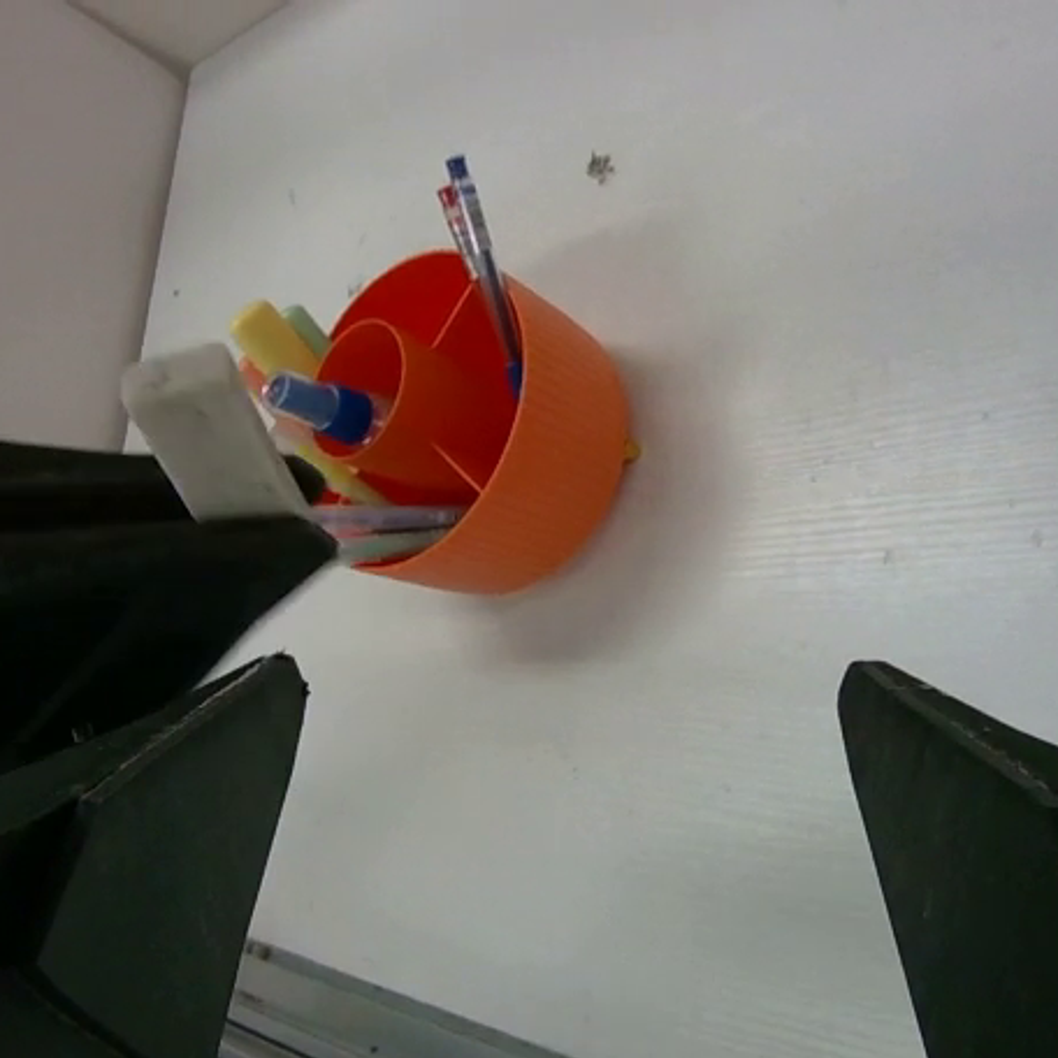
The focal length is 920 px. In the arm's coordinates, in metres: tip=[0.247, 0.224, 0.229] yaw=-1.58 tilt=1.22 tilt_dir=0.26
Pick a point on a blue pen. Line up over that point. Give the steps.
Blue pen: pixel (476, 233)
Spot straight below the gripper: (958, 746)
Gap right in the picture ≈ -0.131 m
Gap up in the picture ≈ 0.202 m
Picture right, in the arm's axes = (cos(yaw), sin(yaw)) = (cos(-1.58), sin(-1.58)) = (-0.009, -1.000)
Picture up, in the arm's axes = (-sin(yaw), cos(yaw)) = (1.000, -0.009)
Move = gap right × picture right + gap up × picture up = -0.131 × (-0.009, -1.000) + 0.202 × (1.000, -0.009) = (0.203, 0.129) m
New position = tip + move = (0.247, 0.224) + (0.203, 0.129) = (0.450, 0.353) m
Length of the move = √(0.203² + 0.129²) = 0.241 m
Lined up already (within 0.02 m)? 0.241 ≥ 0.02, so no
